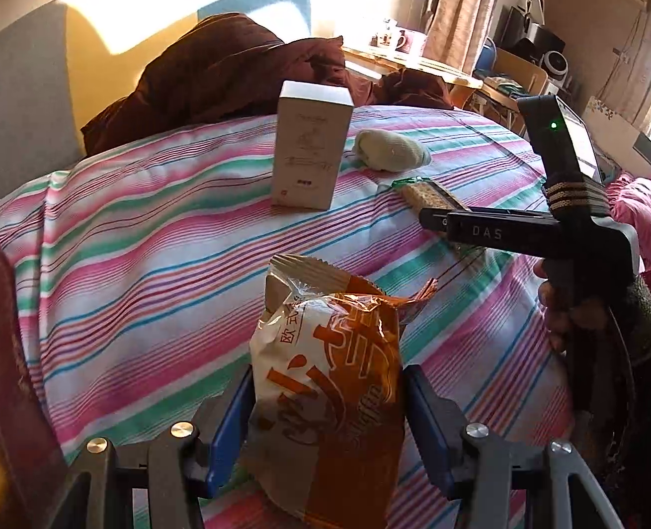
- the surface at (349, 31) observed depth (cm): 99.1
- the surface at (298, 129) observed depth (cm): 19.8
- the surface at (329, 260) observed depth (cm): 21.3
